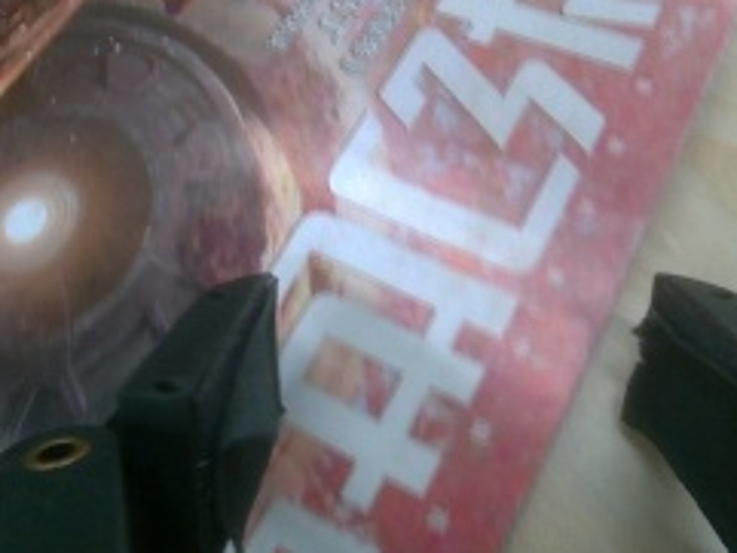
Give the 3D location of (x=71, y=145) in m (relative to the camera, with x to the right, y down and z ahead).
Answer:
(-0.055, -0.025, 0.126)

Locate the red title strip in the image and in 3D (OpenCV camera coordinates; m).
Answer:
[472, 261], at (0.016, -0.002, 0.099)

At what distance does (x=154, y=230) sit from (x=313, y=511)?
5.4 cm

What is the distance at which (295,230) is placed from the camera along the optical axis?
0.11 m

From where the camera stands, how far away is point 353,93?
11.8 cm

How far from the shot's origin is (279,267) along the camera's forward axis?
0.344 feet

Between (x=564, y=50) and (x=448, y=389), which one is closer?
(x=448, y=389)

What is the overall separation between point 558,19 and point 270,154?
6.4 cm

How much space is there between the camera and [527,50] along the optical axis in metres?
0.13

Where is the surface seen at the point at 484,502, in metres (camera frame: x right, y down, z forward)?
(0.018, 0.035, 0.103)

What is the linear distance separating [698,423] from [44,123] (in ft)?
0.41

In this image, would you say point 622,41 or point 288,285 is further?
point 622,41

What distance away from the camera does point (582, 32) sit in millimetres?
129

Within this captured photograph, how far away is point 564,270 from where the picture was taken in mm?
113

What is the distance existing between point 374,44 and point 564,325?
6.1cm

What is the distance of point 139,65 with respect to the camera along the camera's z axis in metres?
0.13

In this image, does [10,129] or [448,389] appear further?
[10,129]

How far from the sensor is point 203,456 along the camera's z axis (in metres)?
0.07
